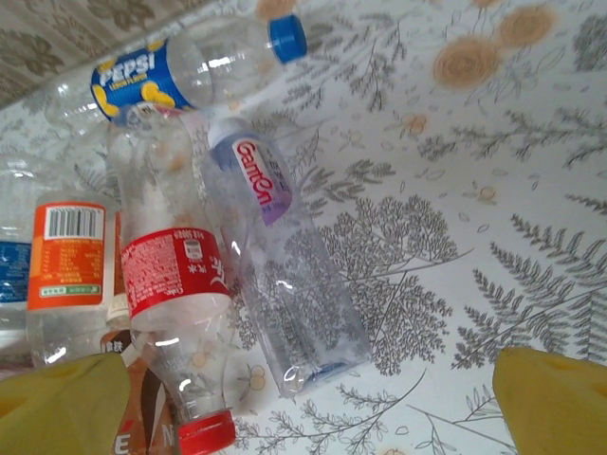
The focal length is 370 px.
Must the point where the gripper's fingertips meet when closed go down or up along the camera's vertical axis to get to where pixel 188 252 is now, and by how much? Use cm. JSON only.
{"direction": "up", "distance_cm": 2.0}

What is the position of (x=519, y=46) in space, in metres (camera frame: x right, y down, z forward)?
(0.136, -0.115, 0.234)

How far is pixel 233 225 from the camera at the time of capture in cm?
22.3

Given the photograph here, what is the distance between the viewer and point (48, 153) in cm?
39.5

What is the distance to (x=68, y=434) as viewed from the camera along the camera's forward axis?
0.072 meters

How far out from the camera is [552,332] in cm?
18.5

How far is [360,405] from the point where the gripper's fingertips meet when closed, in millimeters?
137

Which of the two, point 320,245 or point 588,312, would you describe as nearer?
point 588,312

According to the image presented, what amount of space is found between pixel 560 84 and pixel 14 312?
41.6cm

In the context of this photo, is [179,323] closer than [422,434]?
No

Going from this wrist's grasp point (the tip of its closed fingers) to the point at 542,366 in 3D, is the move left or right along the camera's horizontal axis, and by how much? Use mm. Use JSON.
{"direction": "right", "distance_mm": 48}

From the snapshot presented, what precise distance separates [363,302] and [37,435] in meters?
0.181

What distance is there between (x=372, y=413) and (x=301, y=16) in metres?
0.305

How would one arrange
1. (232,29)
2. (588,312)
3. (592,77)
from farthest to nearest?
(232,29) → (592,77) → (588,312)

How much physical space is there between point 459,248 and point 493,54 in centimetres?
13.2

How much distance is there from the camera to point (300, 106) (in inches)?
11.25

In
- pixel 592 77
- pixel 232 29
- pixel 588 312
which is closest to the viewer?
pixel 588 312

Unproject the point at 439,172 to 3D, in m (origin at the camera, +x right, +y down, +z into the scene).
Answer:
(0.083, -0.034, 0.231)

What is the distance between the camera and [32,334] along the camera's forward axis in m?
0.251

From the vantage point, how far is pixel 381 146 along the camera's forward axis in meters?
0.250

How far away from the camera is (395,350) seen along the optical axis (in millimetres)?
211

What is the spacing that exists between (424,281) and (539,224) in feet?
0.227

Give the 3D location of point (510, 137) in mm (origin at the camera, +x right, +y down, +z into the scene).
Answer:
(123, -54, 220)

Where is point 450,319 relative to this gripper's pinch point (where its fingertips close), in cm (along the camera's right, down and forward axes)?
(7.9, 1.6, 11.1)

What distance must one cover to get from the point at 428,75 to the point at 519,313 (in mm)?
163

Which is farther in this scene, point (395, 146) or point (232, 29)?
point (232, 29)

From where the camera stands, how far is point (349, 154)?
10.14 inches
